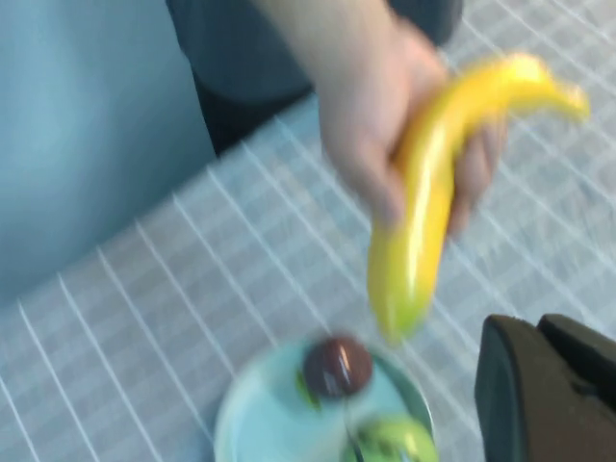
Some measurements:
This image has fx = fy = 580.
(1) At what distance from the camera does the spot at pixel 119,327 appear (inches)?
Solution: Around 22.7in.
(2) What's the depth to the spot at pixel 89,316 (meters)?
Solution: The spot at pixel 89,316 sits about 0.587m away.
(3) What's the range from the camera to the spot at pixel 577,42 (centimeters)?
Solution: The spot at pixel 577,42 sits about 63.2cm away.
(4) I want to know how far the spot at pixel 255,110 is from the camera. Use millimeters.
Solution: Around 693mm.
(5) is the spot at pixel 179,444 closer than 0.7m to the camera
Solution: Yes.
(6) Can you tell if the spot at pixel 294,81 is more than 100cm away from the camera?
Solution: No.
